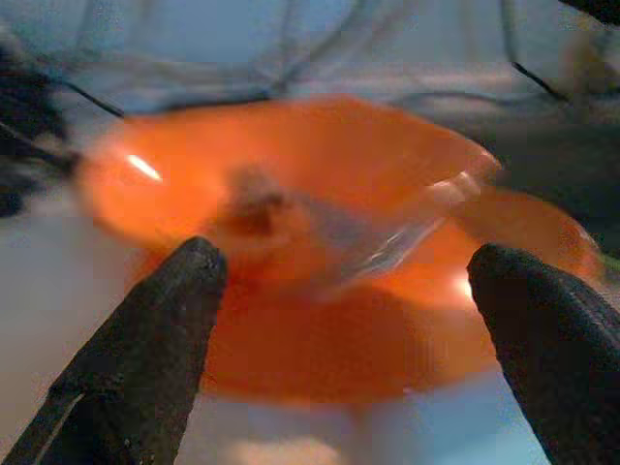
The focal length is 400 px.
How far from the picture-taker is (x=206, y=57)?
469 mm

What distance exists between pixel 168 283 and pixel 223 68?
0.46m

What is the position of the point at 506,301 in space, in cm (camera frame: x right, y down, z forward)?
(4.2, 1.5, 8.6)

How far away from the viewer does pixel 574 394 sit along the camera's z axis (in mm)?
64

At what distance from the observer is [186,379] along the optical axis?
0.246 feet

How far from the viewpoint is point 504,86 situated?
0.51m

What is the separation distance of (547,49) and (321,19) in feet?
0.94

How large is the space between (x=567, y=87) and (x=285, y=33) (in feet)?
1.21

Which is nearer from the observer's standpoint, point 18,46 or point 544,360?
point 544,360

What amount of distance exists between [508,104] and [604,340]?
1.753 ft

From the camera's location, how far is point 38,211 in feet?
1.02

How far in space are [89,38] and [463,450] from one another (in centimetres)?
54.1

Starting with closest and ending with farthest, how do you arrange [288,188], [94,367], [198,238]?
[94,367], [198,238], [288,188]

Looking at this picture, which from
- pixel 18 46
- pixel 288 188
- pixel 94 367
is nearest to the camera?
pixel 94 367

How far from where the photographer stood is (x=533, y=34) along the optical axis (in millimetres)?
475

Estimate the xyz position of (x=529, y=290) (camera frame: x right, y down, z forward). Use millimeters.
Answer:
(43, 12, 78)

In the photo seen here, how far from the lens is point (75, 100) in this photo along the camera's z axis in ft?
1.56

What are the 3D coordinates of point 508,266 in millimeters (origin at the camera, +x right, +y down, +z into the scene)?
(43, 8, 87)

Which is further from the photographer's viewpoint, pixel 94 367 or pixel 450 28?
pixel 450 28

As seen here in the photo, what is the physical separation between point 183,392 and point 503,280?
2.81 inches

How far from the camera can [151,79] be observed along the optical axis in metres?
0.48

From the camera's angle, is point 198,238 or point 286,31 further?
point 286,31

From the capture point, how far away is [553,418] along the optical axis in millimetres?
69
